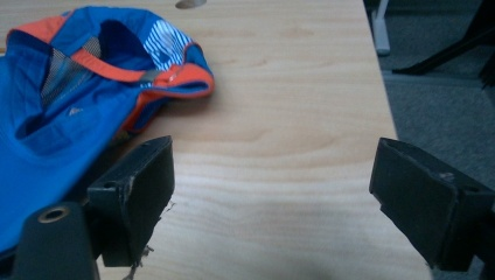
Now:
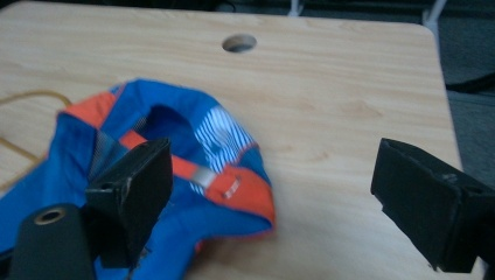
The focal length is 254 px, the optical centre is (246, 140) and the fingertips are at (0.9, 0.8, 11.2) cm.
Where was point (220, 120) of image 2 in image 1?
[164, 27]
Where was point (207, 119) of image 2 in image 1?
[153, 29]
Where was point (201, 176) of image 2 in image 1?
[148, 76]
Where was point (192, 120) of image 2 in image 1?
[140, 35]
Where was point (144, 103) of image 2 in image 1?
[94, 25]
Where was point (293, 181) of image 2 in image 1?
[236, 80]
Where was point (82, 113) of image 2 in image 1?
[33, 30]
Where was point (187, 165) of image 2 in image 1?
[137, 72]
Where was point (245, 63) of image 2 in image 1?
[196, 14]
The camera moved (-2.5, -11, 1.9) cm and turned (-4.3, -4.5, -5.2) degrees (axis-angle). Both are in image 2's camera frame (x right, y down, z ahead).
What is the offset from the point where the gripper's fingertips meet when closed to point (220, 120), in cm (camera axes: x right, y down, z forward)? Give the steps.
Same point in image 1: (164, 27)
Lens distortion: small
Without the rotation = (164, 27) rotated by (4.3, 4.5, 5.2) degrees = (194, 0)
Parallax in y = 0 - 120 = -120 px
Pixels from centre = 0 - 140 = -140 px
Depth = (focal length * move down - pixels from centre * move ahead) / parallax = (254 * (-11) - (-140) * 1.9) / (-120) = (-2794 - (-266)) / (-120) = -2528 / (-120) = 21.1 cm
Right of the camera = (x - centre x) * depth / focal length = (220 - 246) * 21.1 / 254 = -2.2 cm
Down from the camera = (y - centre y) * depth / focal length = (120 - 140) * 21.1 / 254 = -1.7 cm
Offset = (right, down, depth) - fingertips = (-2.2, -1.7, 21.1) - (0.9, 0.8, 11.2) = (-3.1, -2.5, 9.9) cm
Between the fingers? no
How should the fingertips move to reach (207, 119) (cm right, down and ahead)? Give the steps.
Same point in image 1: (153, 29)
Lens distortion: small
Without the rotation = (153, 29) rotated by (4.3, 4.5, 5.2) degrees = (183, 1)
Parallax in y = 1 - 119 = -118 px
Pixels from centre = 1 - 140 = -139 px
Depth = (focal length * move down - pixels from centre * move ahead) / parallax = (254 * (-11) - (-139) * 1.9) / (-118) = (-2794 - (-264.1)) / (-118) = -2529.9 / (-118) = 21.4 cm
Right of the camera = (x - centre x) * depth / focal length = (207 - 246) * 21.4 / 254 = -3.3 cm
Down from the camera = (y - centre y) * depth / focal length = (119 - 140) * 21.4 / 254 = -1.8 cm
Offset = (right, down, depth) - fingertips = (-3.3, -1.8, 21.4) - (0.9, 0.8, 11.2) = (-4.2, -2.6, 10.2) cm
Between the fingers? no
